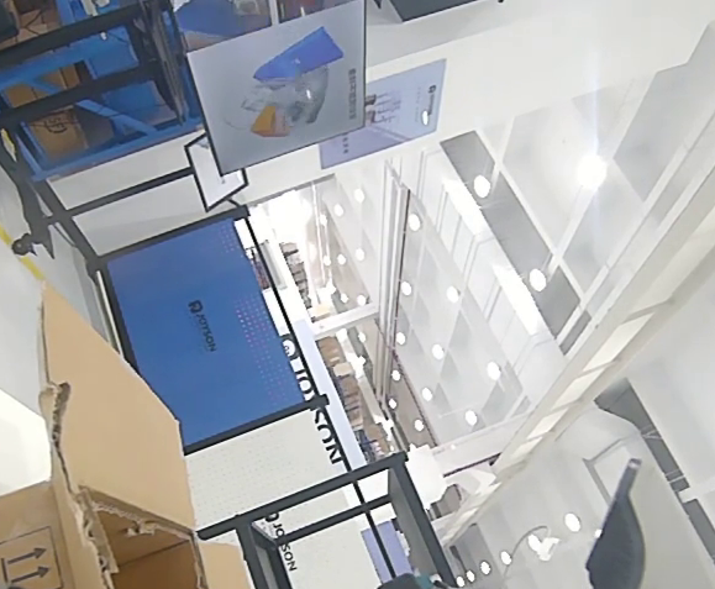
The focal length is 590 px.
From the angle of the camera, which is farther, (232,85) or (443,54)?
(443,54)

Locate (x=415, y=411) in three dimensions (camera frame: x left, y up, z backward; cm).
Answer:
(-62.1, -122.9, -623.5)

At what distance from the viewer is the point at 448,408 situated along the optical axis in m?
6.354

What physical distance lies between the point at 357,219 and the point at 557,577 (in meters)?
4.245

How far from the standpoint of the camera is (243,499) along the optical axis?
3253 mm

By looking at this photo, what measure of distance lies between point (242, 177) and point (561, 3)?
207.6 centimetres

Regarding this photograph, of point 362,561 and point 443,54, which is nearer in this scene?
point 362,561

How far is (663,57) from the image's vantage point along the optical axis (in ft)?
14.855

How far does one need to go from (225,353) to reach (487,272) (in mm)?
3069

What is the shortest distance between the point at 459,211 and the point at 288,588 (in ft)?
15.925

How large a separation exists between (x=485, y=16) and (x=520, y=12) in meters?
0.201

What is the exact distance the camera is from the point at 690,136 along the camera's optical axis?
4.724 m

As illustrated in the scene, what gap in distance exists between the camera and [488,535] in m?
6.239

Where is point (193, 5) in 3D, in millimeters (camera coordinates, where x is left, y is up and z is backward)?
(680, 1172, -2720)

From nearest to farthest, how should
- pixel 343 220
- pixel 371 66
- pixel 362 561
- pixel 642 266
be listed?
pixel 362 561 < pixel 371 66 < pixel 642 266 < pixel 343 220

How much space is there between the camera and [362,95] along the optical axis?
3.444m

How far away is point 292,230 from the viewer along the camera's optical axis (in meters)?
5.695

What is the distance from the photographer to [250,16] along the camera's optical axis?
2860 millimetres

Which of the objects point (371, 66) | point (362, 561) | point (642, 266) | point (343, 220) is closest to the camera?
point (362, 561)

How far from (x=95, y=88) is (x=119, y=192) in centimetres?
84.9

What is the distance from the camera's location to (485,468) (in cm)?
622.5

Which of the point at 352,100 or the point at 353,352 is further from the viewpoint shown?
the point at 353,352

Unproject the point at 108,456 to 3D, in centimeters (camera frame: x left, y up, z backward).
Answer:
(16.4, -10.3, -36.9)
